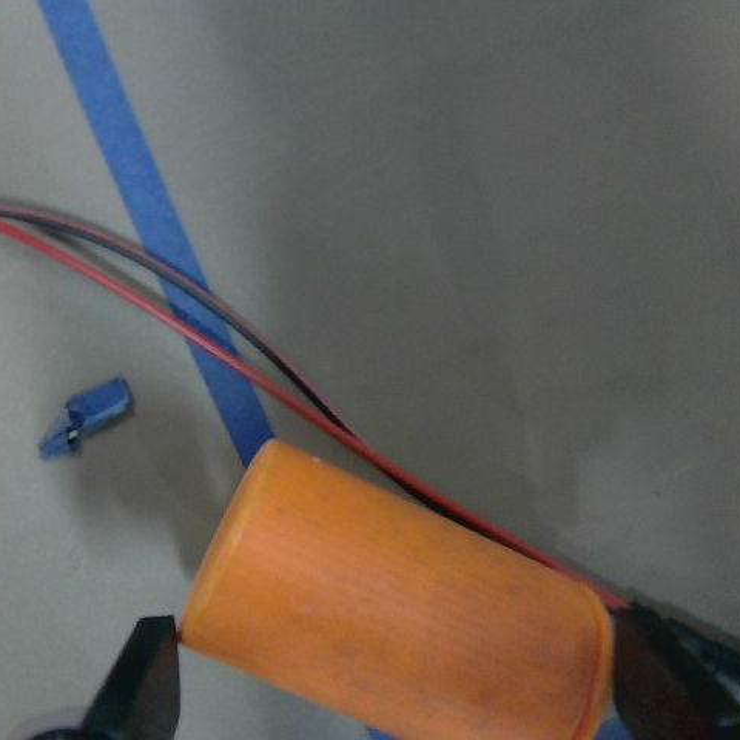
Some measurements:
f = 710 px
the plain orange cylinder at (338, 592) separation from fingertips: 4 centimeters
